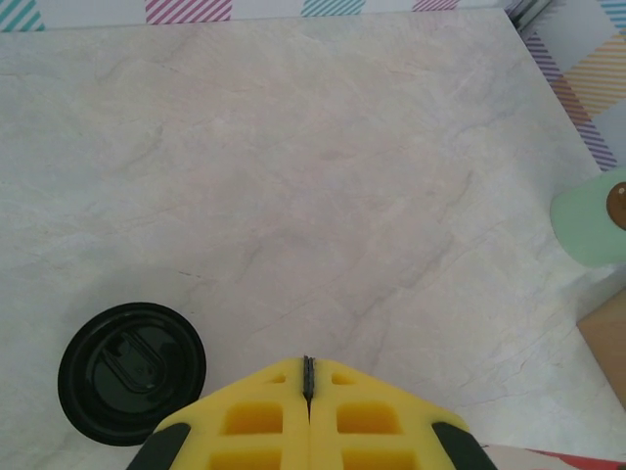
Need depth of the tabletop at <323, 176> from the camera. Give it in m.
Approximately 0.391 m

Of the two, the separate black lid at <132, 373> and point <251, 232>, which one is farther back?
Point <251, 232>

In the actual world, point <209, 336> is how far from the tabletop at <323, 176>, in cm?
Approximately 18.9 cm

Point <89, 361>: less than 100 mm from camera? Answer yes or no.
No

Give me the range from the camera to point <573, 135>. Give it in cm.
Approximately 55.9 cm

